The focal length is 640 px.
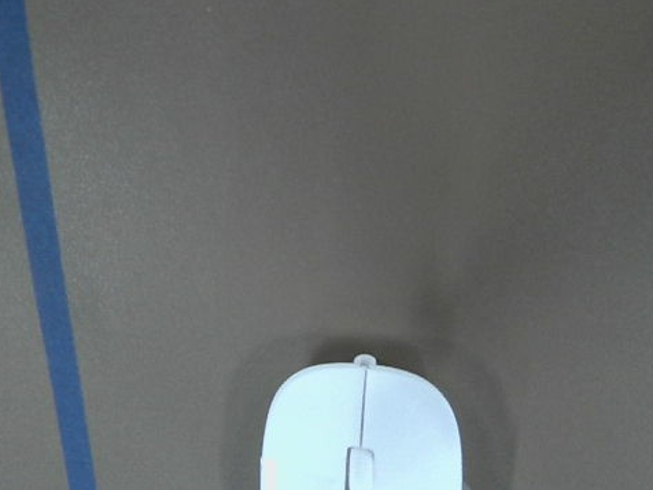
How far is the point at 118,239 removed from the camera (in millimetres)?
186

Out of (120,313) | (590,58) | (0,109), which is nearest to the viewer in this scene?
(590,58)

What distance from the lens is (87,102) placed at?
0.558 ft

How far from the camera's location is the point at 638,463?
0.191 metres

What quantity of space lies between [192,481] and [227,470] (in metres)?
0.014

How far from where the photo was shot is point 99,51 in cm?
16.4

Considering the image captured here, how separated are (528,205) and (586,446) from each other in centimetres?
8.2

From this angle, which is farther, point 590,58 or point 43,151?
point 43,151

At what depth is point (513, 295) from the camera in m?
0.174

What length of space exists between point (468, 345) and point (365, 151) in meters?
0.064

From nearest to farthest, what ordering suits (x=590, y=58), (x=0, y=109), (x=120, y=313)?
(x=590, y=58)
(x=0, y=109)
(x=120, y=313)

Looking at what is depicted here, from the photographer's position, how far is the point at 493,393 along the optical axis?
188mm

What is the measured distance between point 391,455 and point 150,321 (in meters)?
0.082

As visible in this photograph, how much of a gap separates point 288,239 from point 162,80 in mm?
53

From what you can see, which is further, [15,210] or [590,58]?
[15,210]

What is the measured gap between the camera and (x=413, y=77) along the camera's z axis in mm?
153

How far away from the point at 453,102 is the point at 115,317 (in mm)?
120

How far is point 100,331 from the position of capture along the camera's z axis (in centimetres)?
20.1

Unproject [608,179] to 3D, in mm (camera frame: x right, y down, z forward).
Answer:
(71, -16, 156)

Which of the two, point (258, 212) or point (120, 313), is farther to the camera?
point (120, 313)

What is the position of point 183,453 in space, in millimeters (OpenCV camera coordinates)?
(-48, 70, 218)

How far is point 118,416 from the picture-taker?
0.706 ft

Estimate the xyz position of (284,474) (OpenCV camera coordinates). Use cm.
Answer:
(-1.2, 6.4, 18.1)
